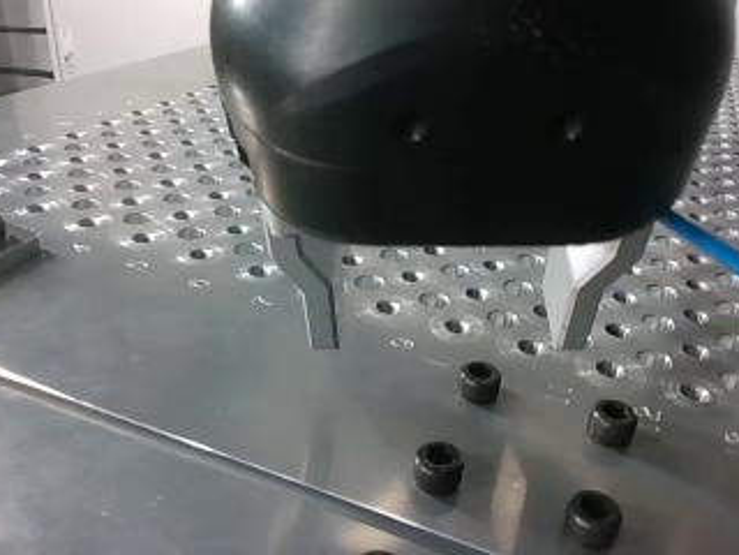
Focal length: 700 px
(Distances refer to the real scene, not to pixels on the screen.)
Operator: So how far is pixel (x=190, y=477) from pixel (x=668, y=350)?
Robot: 12.5 cm
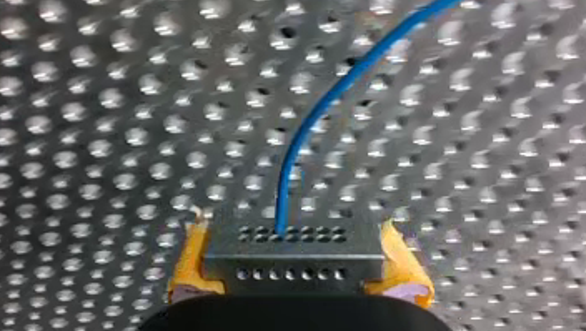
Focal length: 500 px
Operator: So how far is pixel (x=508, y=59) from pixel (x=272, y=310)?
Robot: 15.7 cm
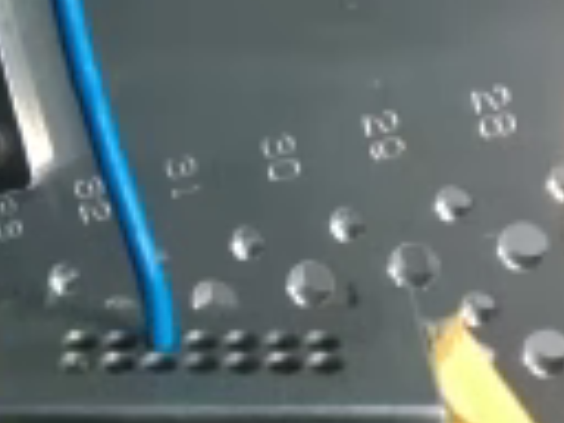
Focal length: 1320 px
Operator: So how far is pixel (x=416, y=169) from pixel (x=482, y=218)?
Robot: 1.5 cm
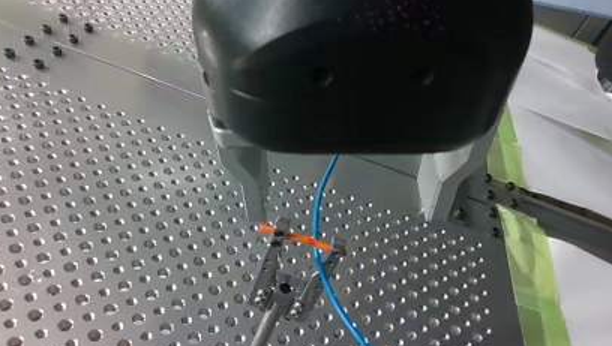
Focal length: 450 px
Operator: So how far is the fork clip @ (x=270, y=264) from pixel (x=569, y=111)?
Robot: 74.9 cm
